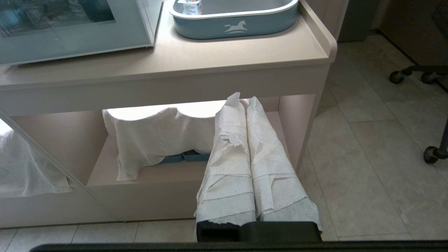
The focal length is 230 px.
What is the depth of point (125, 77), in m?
0.505
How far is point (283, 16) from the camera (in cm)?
55.3
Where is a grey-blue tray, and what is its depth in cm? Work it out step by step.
Position in the image: (265, 22)
Opposite edges: (174, 19), (296, 19)
Span in pixels = 296 - 174 = 122 px
True span ≈ 31.3 cm
Depth = focal length × true span / span in pixels = 230 × 31.3 / 122 = 59.0 cm
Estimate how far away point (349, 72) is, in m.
1.785
